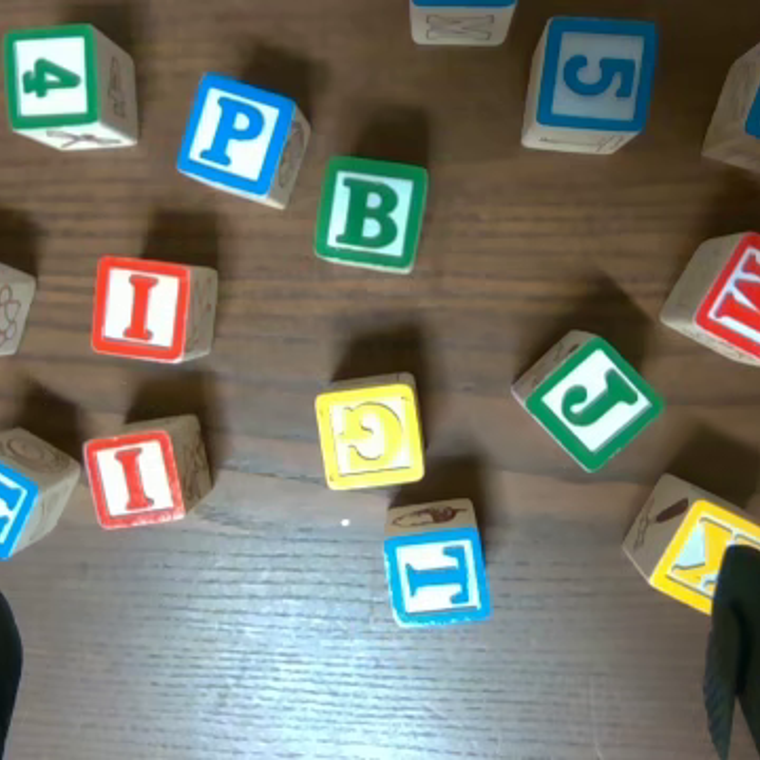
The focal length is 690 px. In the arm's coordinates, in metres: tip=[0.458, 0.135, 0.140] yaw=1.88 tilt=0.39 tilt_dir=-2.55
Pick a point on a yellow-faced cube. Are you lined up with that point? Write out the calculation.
Yellow-faced cube: pixel (366, 408)
Spot straight below the gripper: (388, 470)
Offset right in the picture ≈ -0.007 m
Offset up in the picture ≈ 0.019 m
Picture right, in the arm's axes = (cos(yaw), sin(yaw)) = (cos(1.88), sin(1.88)) = (-0.304, 0.953)
Picture up, in the arm's axes = (-sin(yaw), cos(yaw)) = (-0.953, -0.304)
Move = offset right × picture right + offset up × picture up = -0.007 × (-0.304, 0.953) + 0.019 × (-0.953, -0.304) = (-0.016, -0.012) m
Goal = tip + move = (0.458, 0.135) + (-0.016, -0.012) = (0.442, 0.123) m
Distance to move = √((-0.016)² + (-0.012)²) = 0.02000 m
Lined up (within 0.02 m)? 0.02000 ≥ 0.02, so no
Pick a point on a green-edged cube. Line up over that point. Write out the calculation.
Green-edged cube: pixel (372, 214)
Spot straight below the gripper: (388, 470)
Offset right in the picture ≈ -0.005 m
Offset up in the picture ≈ 0.077 m
Picture right, in the arm's axes = (cos(yaw), sin(yaw)) = (cos(1.88), sin(1.88)) = (-0.304, 0.953)
Picture up, in the arm's axes = (-sin(yaw), cos(yaw)) = (-0.953, -0.304)
Move = offset right × picture right + offset up × picture up = -0.005 × (-0.304, 0.953) + 0.077 × (-0.953, -0.304) = (-0.072, -0.028) m
Goal = tip + move = (0.458, 0.135) + (-0.072, -0.028) = (0.386, 0.107) m
Distance to move = √((-0.072)² + (-0.028)²) = 0.077 m
Lined up before moving (within 0.02 m)? 0.077 ≥ 0.02, so no
